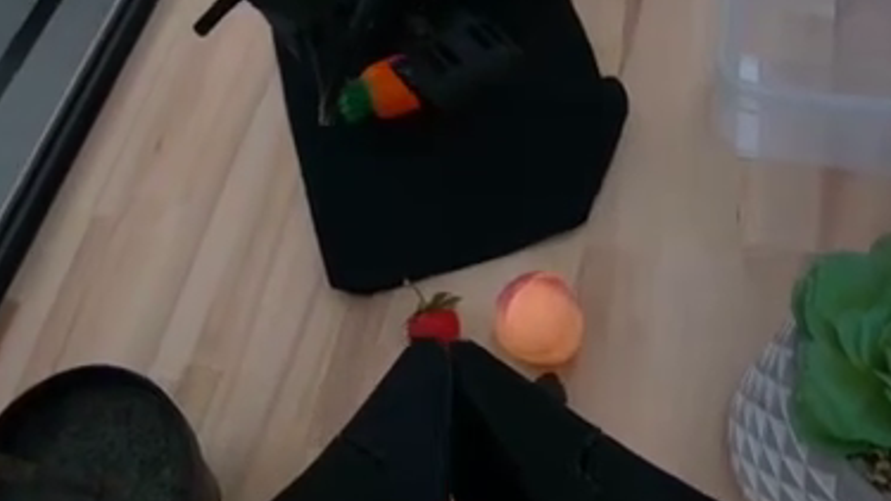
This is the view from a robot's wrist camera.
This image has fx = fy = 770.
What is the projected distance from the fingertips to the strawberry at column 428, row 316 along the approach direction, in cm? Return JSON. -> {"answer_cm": 31.6}
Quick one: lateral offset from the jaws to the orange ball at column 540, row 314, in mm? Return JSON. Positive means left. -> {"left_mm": -78}
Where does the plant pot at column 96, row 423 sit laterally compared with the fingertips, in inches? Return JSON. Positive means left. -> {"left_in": 6.2}
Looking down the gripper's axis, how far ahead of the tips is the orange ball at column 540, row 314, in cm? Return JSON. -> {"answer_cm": 29.1}
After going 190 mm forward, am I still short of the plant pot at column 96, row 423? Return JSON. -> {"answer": true}
